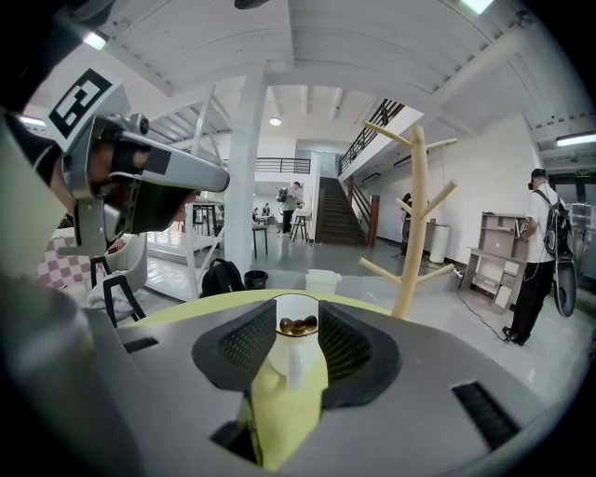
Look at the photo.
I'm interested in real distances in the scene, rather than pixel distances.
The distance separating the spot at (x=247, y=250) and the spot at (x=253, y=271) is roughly 0.3 m.
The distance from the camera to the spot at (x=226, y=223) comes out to 1.3 m.
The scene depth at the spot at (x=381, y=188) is 4.7 m.
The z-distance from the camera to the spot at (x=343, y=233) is 3.7 m.
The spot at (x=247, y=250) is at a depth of 1.6 m.
